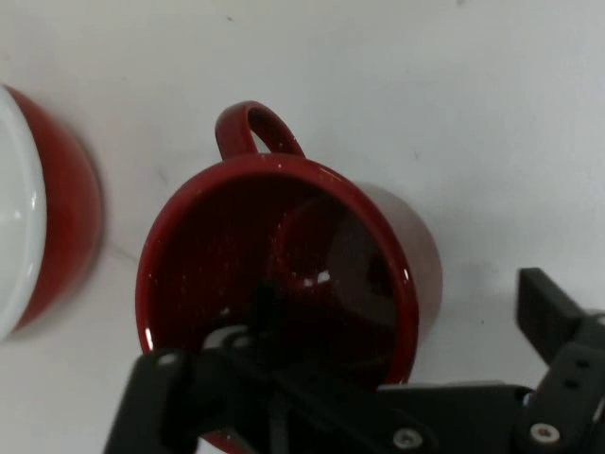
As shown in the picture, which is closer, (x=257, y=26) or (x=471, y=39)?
(x=471, y=39)

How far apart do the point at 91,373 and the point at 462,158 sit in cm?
22.1

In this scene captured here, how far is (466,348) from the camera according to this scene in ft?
0.759

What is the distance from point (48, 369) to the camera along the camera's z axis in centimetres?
32.0

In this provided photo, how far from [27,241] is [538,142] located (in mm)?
217

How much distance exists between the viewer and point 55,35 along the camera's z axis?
31.6 cm

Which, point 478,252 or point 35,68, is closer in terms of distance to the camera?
point 478,252

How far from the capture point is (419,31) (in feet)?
0.786

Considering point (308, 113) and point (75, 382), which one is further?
point (75, 382)

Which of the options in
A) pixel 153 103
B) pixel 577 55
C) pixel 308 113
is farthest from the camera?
pixel 153 103

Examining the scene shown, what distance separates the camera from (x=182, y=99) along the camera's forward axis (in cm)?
28.7

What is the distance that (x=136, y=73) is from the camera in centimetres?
29.7

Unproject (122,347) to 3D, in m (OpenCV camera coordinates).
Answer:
(-0.095, 0.064, 0.301)

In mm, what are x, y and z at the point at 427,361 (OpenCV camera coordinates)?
(52, 56, 239)

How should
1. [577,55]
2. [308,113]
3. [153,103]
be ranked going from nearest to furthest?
[577,55] → [308,113] → [153,103]

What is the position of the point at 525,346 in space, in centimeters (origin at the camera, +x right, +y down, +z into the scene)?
(8.6, 4.7, 22.4)

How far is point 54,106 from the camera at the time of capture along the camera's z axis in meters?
0.316

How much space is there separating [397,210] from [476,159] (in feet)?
0.124

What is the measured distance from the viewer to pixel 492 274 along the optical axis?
227 millimetres

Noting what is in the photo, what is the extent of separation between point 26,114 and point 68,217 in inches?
1.96

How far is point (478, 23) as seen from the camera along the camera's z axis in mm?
230

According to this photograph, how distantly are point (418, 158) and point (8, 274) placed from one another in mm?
226

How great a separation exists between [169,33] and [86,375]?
185 mm
